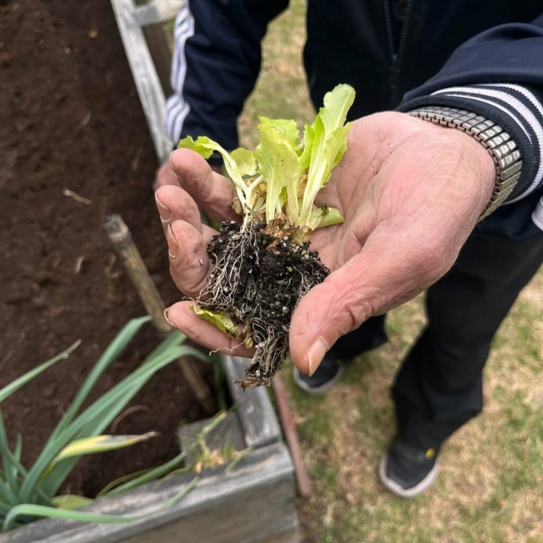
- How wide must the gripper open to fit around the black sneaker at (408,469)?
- Probably around 10.9 centimetres.
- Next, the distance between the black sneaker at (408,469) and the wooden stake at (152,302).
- Roughly 59.2 centimetres in a straight line.
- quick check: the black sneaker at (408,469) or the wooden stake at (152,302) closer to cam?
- The nearer one is the wooden stake.
